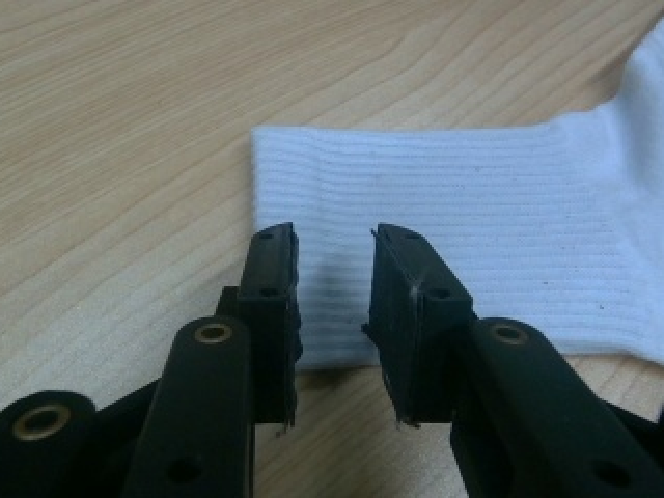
(1) So how far away from us is point (102, 121) in this picture (inches)?
Solution: about 5.5 inches
(2) how far away is point (579, 81) from the camera in this shot
Report lengths in inches.
Solution: about 6.4 inches
(3) What's the camera depth reading for point (75, 303) (inches)?
Solution: about 4.5 inches
(4) Looking at this photo, what's the depth of point (499, 59) (inches)?
Solution: about 6.5 inches
(5) Could you estimate how far point (635, 227) is from the camera (inches)?
Solution: about 5.2 inches
